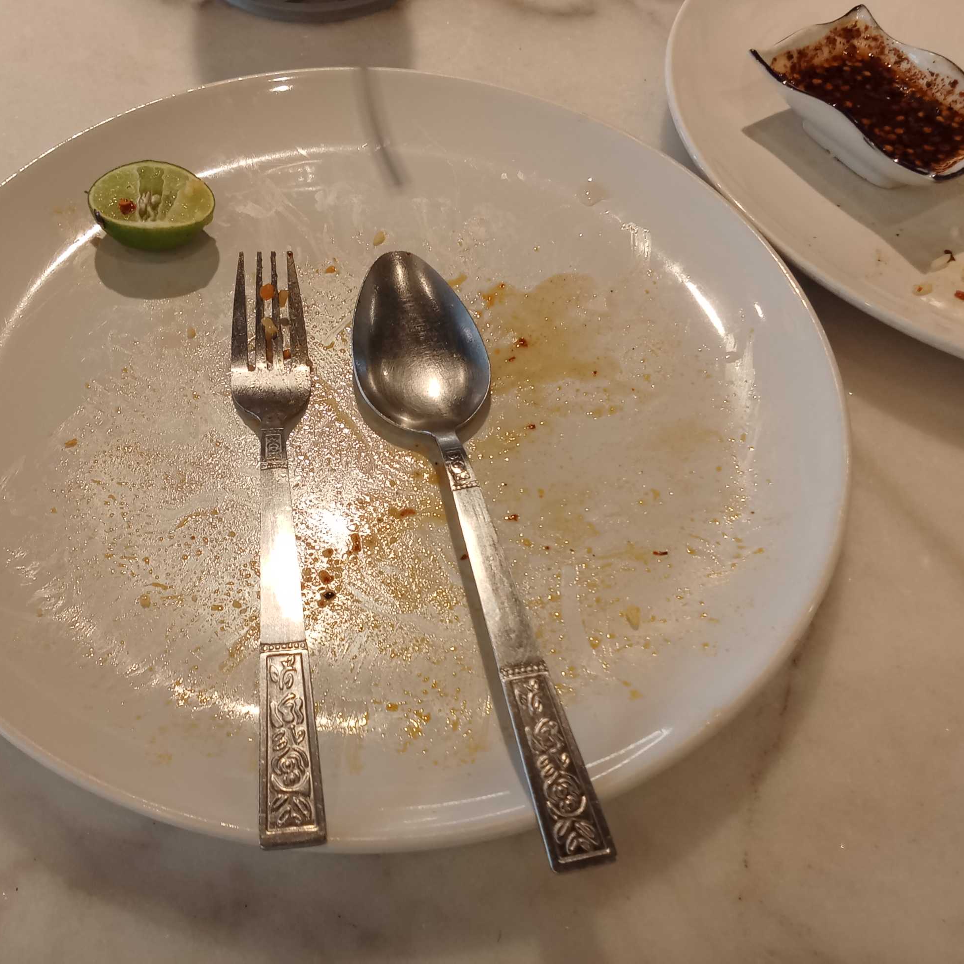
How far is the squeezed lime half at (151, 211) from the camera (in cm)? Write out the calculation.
Edge pixels: (88, 205), (215, 205)
True size ≈ 4.1 cm
Size in the image = 215 - 88 = 127 px
Focal length ≈ 1000 px
Distance from the camera = focal length × true size / size in the image = 1000 × 4.1 / 127 = 32.3 cm
